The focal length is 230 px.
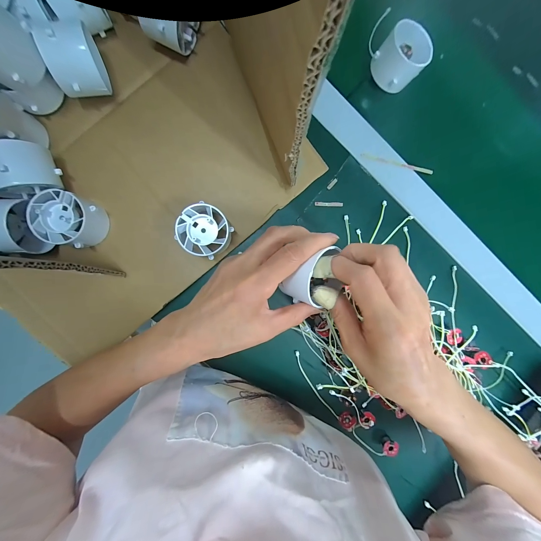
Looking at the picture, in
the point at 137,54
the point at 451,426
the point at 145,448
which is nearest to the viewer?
the point at 145,448

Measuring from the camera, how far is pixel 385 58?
0.246m

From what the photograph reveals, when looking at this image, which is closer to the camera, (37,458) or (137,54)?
(37,458)

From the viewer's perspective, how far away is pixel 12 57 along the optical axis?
0.561 ft

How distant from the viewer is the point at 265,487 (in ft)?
0.473

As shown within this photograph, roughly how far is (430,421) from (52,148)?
0.419 metres

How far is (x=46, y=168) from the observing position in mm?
208

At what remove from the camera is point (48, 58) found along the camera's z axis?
184 mm

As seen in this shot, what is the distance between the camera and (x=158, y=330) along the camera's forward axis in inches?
7.55

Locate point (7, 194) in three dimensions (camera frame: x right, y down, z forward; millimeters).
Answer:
(-232, -67, 206)

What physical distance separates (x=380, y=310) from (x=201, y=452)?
0.477ft

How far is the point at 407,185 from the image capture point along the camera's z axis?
0.907ft

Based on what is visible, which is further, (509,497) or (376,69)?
(376,69)

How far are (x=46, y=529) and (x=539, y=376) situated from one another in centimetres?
49.9

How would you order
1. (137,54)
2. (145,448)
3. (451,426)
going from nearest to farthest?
(145,448), (451,426), (137,54)

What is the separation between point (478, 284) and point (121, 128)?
17.64 inches

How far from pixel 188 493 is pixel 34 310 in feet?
0.831

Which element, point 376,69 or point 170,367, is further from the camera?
point 376,69

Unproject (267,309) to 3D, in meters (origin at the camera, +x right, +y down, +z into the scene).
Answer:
(-0.002, 0.030, 0.181)

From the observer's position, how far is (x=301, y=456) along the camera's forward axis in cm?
17.4

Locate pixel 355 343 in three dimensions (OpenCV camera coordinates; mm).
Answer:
(61, 52, 167)

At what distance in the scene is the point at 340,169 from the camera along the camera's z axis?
0.880 feet

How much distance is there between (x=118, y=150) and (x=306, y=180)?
199mm
